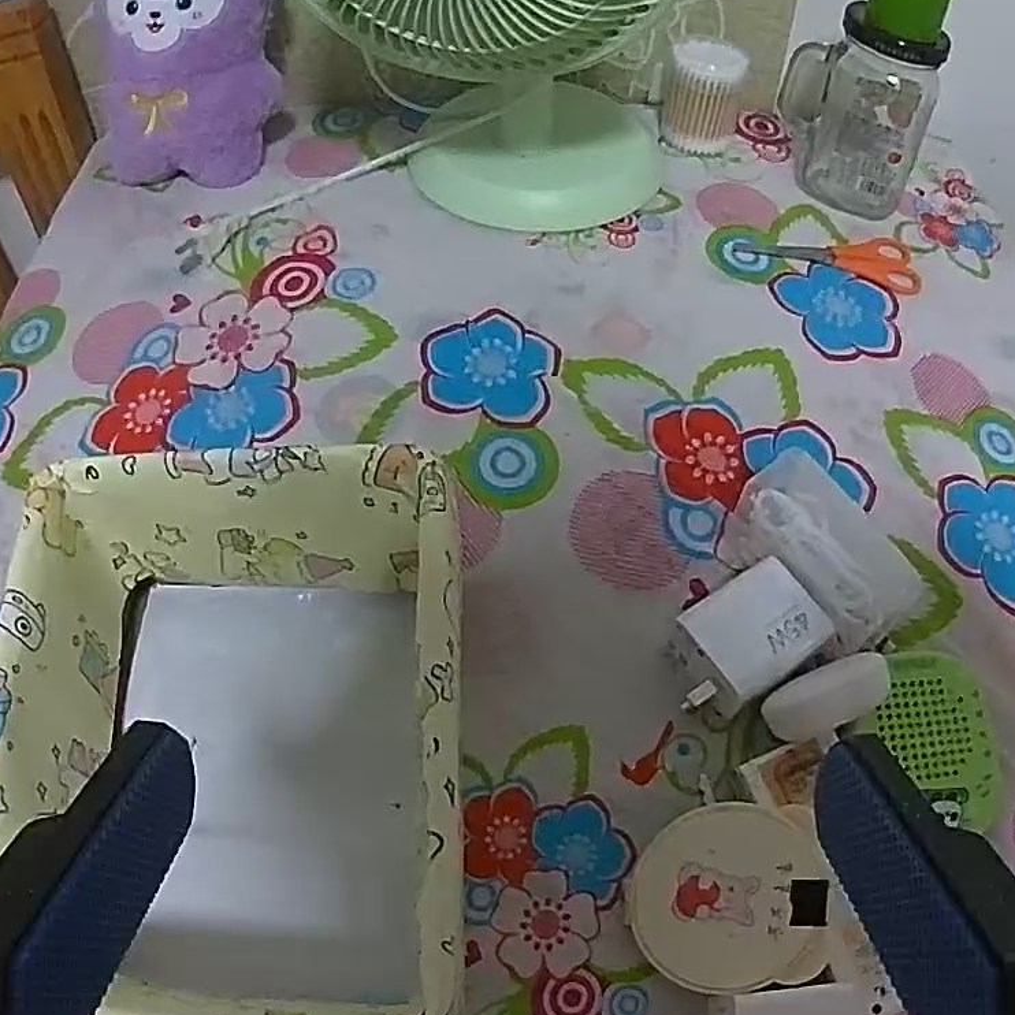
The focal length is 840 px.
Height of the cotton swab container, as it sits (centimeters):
7.3
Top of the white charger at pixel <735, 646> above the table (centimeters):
2.6
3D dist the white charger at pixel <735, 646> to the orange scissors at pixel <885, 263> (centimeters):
32.1
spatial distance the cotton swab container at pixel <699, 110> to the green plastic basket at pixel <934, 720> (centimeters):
43.2
